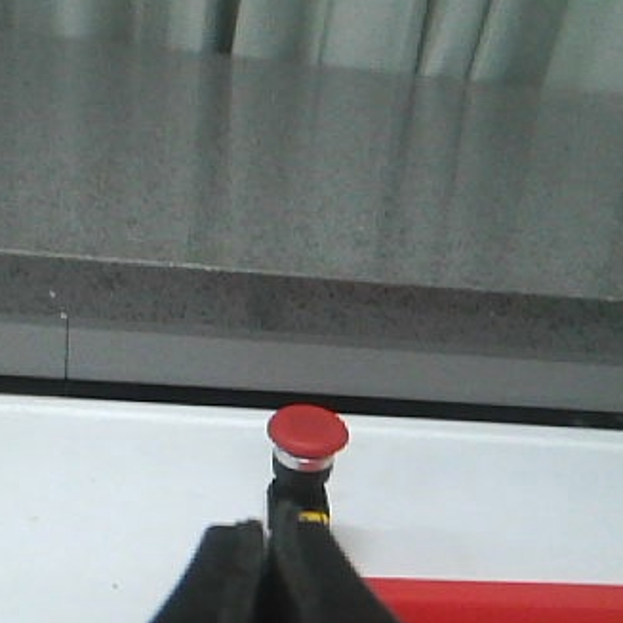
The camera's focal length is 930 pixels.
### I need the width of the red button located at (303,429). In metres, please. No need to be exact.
0.04 m

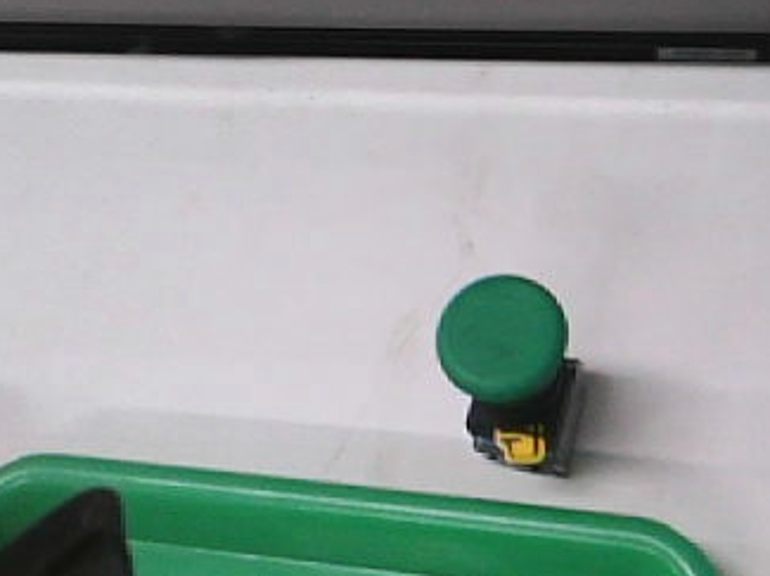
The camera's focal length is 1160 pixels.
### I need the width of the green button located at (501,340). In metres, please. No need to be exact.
0.04 m

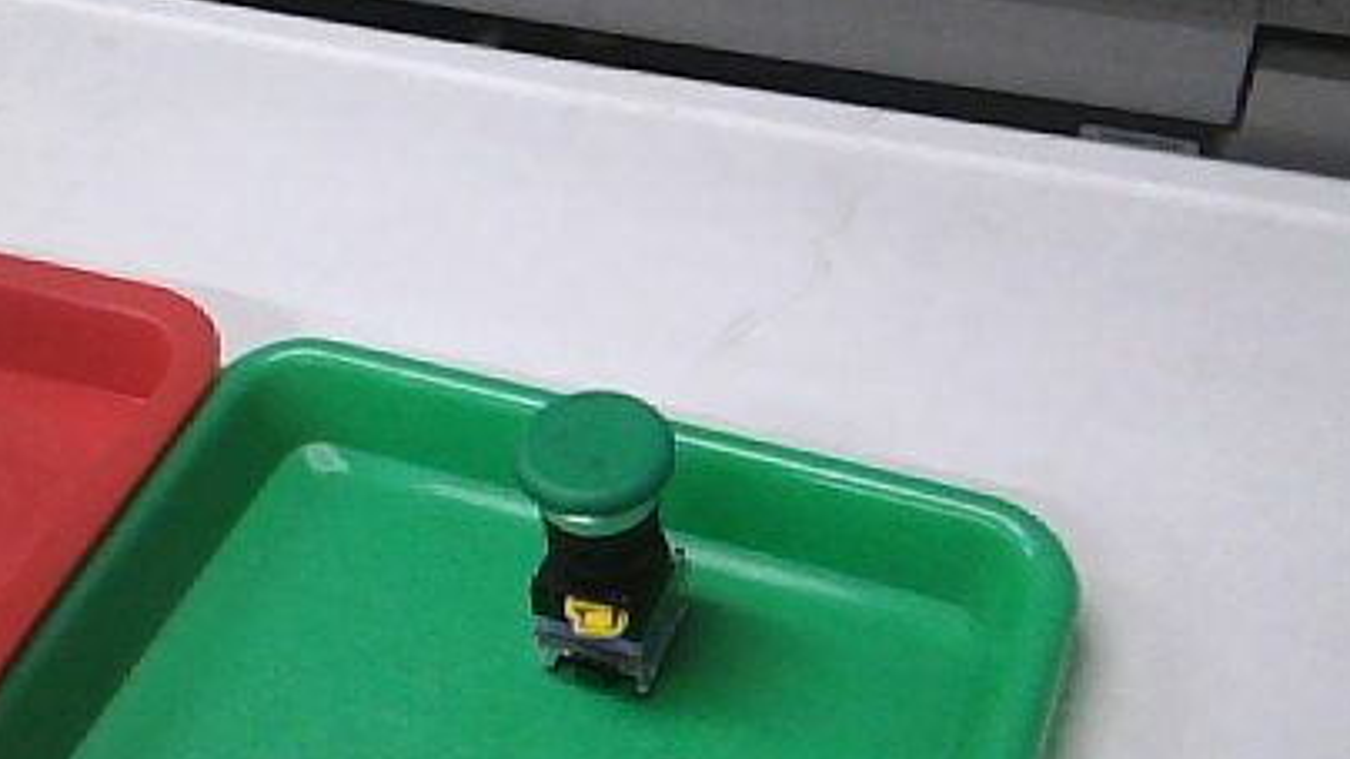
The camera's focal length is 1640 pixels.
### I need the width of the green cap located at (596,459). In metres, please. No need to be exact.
0.04 m

